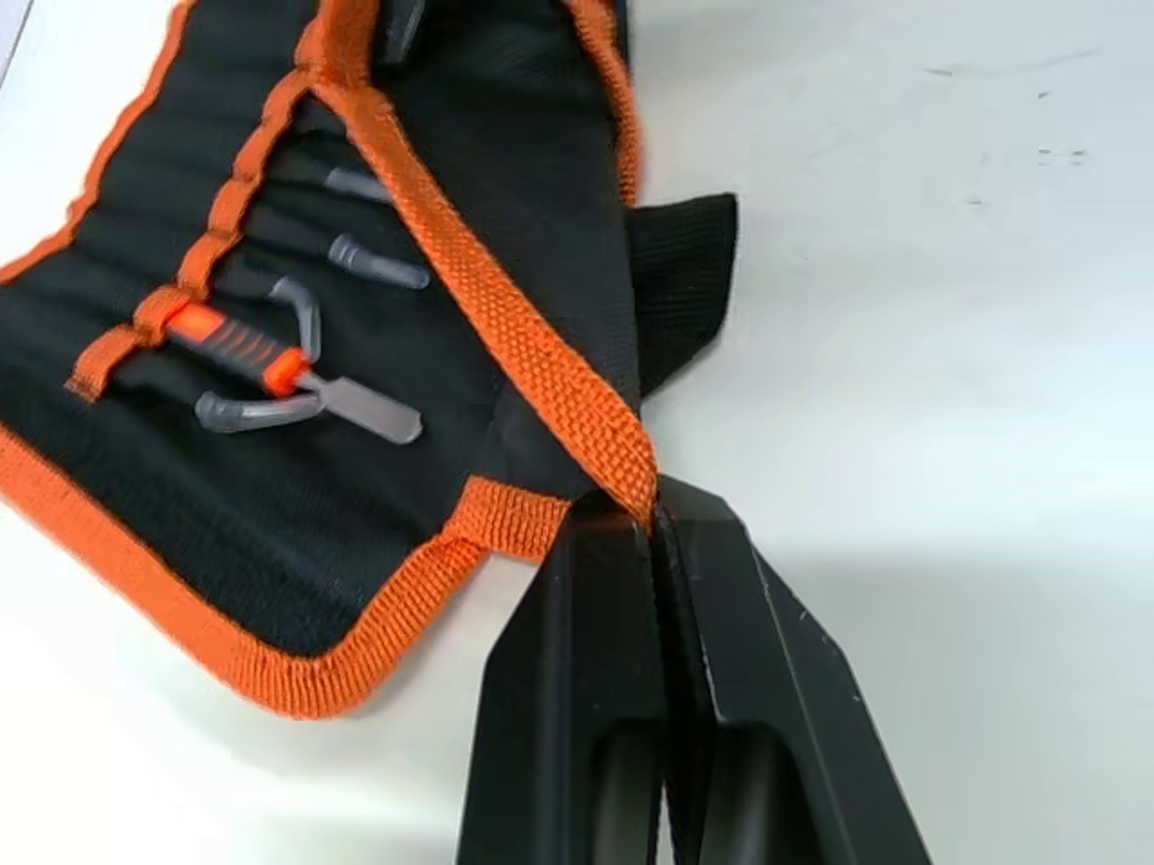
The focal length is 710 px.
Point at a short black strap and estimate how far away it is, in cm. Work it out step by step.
Pixel: (689, 289)
Endpoints: (681, 202), (694, 358)
Size in pixels = √((694 − 681)² + (358 − 202)²) = 157 px
Physical size ≈ 2.8 cm
Distance from the camera = focal length × physical size ÷ size in pixels = 710 × 2.8 ÷ 157 = 12.7 cm
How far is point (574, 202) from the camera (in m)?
0.128
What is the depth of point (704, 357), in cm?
12.1
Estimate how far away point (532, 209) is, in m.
0.129
